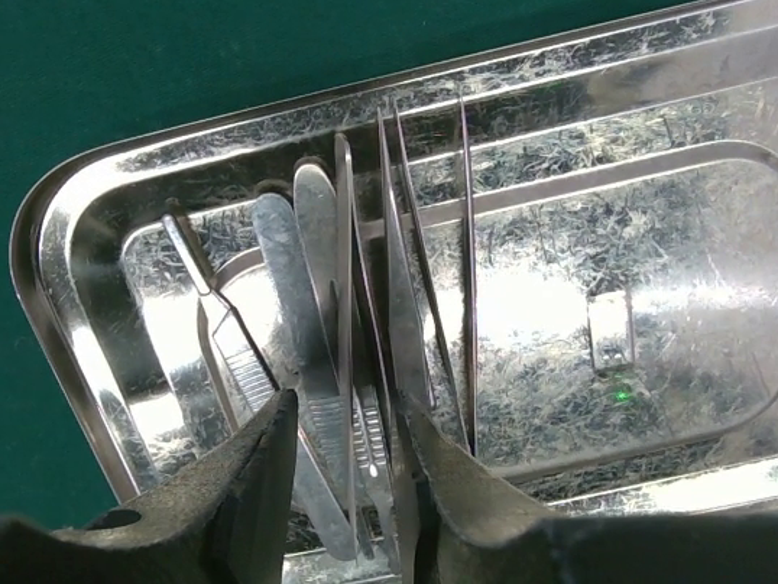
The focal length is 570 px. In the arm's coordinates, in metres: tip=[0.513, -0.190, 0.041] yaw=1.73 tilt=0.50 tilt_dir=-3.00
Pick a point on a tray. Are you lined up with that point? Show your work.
Tray: pixel (648, 149)
Spot straight below the gripper: (346, 372)
Error right in the image ~ 0.078 m
Error up in the image ~ 0.062 m
Image right, in the arm's axes = (cos(yaw), sin(yaw)) = (cos(1.73), sin(1.73)) = (-0.159, 0.987)
Image up, in the arm's axes = (-sin(yaw), cos(yaw)) = (-0.987, -0.159)
Move = error right * image right + error up * image up = 0.078 * (-0.159, 0.987) + 0.062 * (-0.987, -0.159) = (-0.074, 0.067) m
Goal = tip + move = (0.513, -0.190) + (-0.074, 0.067) = (0.439, -0.123) m
Length of the move = sqrt((-0.074)**2 + 0.067**2) = 0.100 m
Lined up (within 0.02 m)? 0.100 >= 0.02, so no
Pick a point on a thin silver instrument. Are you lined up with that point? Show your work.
Thin silver instrument: pixel (227, 341)
Spot straight below the gripper: (346, 372)
Error right in the image ~ -0.034 m
Error up in the image ~ 0.008 m
Image right, in the arm's axes = (cos(yaw), sin(yaw)) = (cos(1.73), sin(1.73)) = (-0.159, 0.987)
Image up, in the arm's axes = (-sin(yaw), cos(yaw)) = (-0.987, -0.159)
Move = error right * image right + error up * image up = -0.034 * (-0.159, 0.987) + 0.008 * (-0.987, -0.159) = (-0.002, -0.035) m
Goal = tip + move = (0.513, -0.190) + (-0.002, -0.035) = (0.511, -0.225) m
Length of the move = sqrt((-0.002)**2 + (-0.035)**2) = 0.035 m
Lined up (within 0.02 m)? 0.035 >= 0.02, so no
